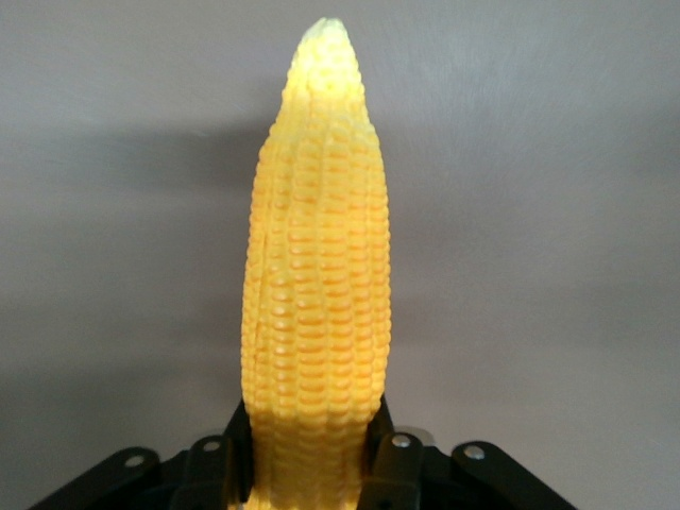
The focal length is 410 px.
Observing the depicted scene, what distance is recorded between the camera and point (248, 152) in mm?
207

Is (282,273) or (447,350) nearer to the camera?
(282,273)

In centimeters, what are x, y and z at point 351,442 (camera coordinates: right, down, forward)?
(0.3, 5.9, 13.0)

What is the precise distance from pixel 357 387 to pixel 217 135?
0.144 metres

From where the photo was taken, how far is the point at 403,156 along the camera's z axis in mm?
203

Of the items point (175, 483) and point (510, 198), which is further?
point (510, 198)

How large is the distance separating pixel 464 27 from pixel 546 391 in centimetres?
20.5

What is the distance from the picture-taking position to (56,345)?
250mm

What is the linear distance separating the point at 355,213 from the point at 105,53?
0.160 meters

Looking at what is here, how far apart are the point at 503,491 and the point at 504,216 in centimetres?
14.7

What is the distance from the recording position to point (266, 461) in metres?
0.131

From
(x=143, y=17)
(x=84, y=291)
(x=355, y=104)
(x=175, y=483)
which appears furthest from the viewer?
(x=84, y=291)

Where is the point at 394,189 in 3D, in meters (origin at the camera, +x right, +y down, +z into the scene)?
(0.026, -0.034, 0.208)

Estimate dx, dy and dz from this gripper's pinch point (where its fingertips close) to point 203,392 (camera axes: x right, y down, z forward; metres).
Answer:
(-0.076, 0.025, 0.093)

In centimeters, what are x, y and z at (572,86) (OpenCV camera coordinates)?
(10.7, -7.9, 18.9)

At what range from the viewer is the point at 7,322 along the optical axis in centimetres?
24.6

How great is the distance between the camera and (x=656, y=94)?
189 millimetres

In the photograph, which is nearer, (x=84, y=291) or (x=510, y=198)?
(x=510, y=198)

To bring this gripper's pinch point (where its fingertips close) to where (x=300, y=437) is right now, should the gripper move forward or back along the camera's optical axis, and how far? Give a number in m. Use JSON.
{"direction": "back", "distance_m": 0.036}

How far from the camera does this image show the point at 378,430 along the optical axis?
12.5cm

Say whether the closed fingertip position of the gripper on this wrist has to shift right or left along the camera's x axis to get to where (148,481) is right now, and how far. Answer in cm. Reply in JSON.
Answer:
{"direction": "left", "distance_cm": 3.9}

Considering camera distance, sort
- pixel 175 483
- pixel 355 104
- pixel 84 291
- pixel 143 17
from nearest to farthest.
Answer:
pixel 175 483
pixel 355 104
pixel 143 17
pixel 84 291

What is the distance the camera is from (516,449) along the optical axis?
25.9 centimetres

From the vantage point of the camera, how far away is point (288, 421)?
12.7 cm

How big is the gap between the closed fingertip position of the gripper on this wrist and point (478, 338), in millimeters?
114

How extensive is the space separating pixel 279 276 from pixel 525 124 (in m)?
0.146

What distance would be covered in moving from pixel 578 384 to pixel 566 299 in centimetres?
5.8
